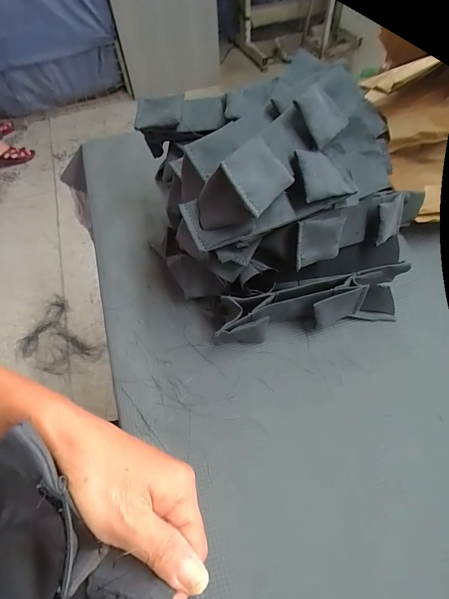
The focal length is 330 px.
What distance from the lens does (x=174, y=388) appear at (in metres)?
0.32

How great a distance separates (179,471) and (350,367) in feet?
0.64

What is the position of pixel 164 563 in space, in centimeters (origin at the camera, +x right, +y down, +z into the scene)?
(-3.1, 13.6, 17.1)

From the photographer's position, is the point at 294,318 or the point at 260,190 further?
the point at 294,318

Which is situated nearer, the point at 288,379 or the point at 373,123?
the point at 288,379

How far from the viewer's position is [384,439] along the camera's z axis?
0.934ft

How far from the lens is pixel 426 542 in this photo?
0.25 m

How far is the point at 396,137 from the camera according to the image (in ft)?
1.41

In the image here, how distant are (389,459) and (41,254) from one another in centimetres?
188.5

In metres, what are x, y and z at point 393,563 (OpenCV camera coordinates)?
(0.123, 0.193, 0.242)

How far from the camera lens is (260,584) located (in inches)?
9.37

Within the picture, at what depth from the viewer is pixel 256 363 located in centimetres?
32.7

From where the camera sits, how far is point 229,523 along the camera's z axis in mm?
259

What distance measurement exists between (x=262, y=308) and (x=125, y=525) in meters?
0.19

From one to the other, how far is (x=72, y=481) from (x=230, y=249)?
196 millimetres

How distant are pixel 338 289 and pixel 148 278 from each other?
0.22 metres

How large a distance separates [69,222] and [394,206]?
69.34 inches

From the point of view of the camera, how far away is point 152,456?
0.19 metres

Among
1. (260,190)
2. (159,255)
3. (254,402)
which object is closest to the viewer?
(260,190)

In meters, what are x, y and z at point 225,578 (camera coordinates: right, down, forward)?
(0.001, 0.201, 0.240)

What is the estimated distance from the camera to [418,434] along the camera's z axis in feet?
0.93

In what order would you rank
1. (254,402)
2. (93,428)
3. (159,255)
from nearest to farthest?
(93,428)
(254,402)
(159,255)

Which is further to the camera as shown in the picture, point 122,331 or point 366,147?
point 122,331
